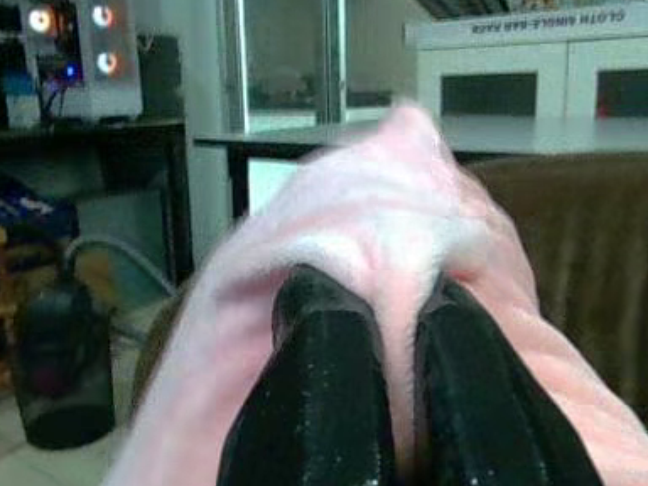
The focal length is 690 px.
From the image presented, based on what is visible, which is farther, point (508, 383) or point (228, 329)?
point (228, 329)

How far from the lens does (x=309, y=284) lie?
0.287 feet

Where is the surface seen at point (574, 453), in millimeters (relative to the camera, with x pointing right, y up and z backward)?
(24, -20, -65)

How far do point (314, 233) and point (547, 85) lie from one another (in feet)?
4.608

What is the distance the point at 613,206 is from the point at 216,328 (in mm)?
577

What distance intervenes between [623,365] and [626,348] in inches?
0.57

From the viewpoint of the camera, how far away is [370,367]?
70 mm

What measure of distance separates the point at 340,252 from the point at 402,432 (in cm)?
2.9

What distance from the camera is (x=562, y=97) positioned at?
1.375 metres

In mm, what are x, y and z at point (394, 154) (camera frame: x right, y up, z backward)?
(17, 21, -164)

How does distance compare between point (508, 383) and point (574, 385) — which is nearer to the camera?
point (508, 383)

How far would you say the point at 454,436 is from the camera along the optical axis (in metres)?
0.065

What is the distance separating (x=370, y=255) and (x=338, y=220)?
0.016 metres

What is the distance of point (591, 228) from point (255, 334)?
1.866 feet

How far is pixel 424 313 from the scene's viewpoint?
0.081 meters

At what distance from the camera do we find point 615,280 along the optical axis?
23.23 inches

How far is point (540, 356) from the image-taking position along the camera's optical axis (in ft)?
0.372

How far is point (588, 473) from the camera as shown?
6.5 cm

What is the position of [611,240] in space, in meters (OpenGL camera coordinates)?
(0.257, 0.002, -0.604)

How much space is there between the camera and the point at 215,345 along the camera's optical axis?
11.5 centimetres
